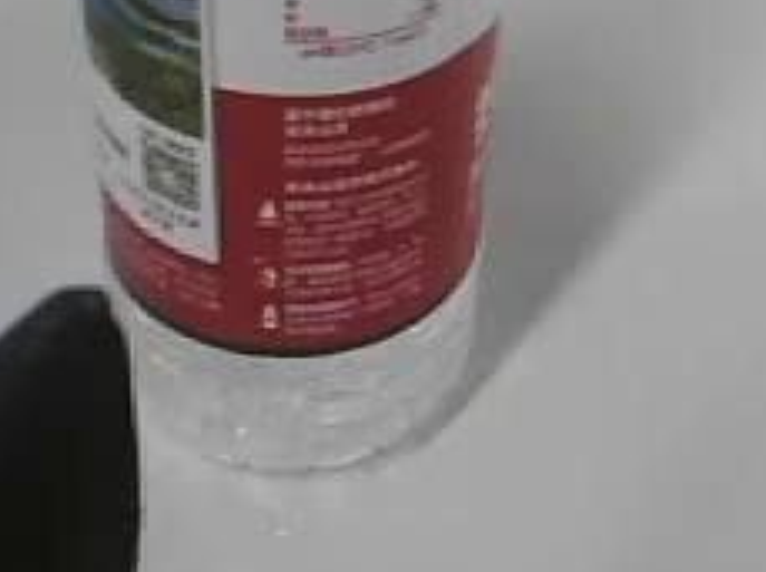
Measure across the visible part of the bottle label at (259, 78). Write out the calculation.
Real size ~ 5.7 cm
Endpoints: (94, 72), (486, 87)
Apparent size = sqrt((486 - 94)**2 + (87 - 72)**2) = 392 px
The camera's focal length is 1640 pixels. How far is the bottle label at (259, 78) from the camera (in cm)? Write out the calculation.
Depth = focal length * real size / apparent size = 1640 * 5.7 / 392 = 23.8 cm
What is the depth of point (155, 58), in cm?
22.7
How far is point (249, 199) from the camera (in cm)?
23.7
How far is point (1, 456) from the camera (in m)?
0.09
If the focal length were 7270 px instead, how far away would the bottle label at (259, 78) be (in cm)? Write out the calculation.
Depth = focal length * real size / apparent size = 7270 * 5.7 / 392 = 105.7 cm
